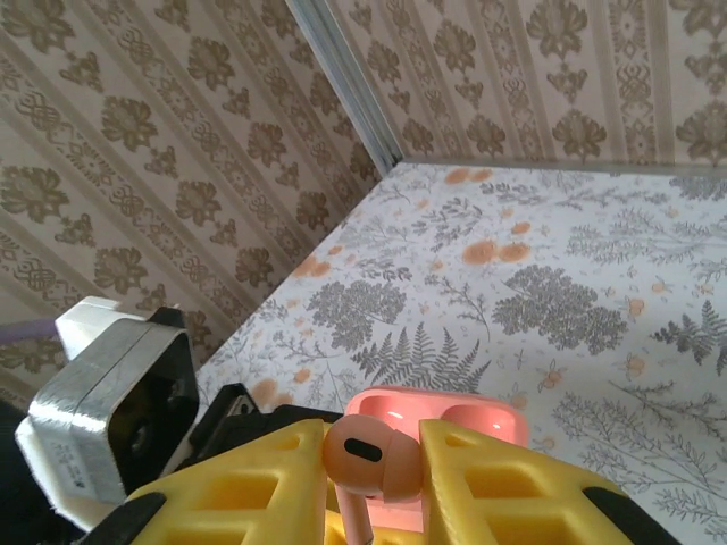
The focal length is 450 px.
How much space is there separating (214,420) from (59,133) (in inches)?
20.21

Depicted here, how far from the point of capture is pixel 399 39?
635mm

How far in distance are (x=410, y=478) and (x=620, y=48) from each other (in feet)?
1.695

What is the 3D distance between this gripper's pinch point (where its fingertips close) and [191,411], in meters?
0.085

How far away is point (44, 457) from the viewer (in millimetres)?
117

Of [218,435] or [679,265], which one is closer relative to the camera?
[218,435]

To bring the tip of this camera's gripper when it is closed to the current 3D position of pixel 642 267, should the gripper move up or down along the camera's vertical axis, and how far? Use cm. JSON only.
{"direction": "up", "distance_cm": 4.0}

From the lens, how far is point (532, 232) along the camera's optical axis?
503 mm

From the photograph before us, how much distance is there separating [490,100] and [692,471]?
490 mm

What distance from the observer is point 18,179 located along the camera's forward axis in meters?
0.515

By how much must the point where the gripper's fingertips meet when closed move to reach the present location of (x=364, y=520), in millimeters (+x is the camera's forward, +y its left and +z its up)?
(4, 2, -19)

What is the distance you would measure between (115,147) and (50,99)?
0.082 metres

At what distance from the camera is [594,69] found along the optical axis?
0.481 metres

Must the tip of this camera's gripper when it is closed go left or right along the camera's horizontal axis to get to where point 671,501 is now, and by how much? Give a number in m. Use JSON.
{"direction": "right", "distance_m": 0.191}

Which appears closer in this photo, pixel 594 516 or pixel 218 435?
pixel 594 516

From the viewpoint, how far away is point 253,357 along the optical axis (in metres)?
0.585

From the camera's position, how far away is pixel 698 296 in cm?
36.0

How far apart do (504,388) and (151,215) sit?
0.512m

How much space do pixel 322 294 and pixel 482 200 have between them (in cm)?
25.0

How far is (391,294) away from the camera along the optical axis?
21.41 inches

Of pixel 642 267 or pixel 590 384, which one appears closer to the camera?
pixel 590 384

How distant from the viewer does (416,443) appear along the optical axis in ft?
0.289

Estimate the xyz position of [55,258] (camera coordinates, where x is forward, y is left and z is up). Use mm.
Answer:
(554, 394, 18)

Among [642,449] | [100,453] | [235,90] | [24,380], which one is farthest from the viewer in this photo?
[235,90]

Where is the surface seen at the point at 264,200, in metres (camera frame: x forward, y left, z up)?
(0.716, 0.166, 0.116)

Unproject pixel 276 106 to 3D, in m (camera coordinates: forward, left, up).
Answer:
(0.694, 0.142, 0.261)

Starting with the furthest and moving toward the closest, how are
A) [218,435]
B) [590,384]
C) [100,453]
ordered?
1. [590,384]
2. [218,435]
3. [100,453]
